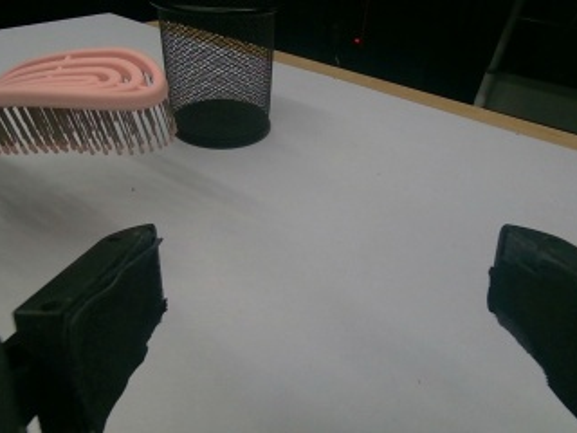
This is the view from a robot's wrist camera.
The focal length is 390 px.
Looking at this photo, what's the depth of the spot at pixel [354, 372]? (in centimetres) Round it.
16 cm

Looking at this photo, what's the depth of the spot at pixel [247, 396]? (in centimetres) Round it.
15 cm

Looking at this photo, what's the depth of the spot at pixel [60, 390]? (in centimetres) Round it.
6 cm

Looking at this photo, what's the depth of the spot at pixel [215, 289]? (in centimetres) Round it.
19 cm

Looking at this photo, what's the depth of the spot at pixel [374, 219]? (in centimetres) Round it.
25 cm

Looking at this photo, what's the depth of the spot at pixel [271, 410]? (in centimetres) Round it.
15 cm

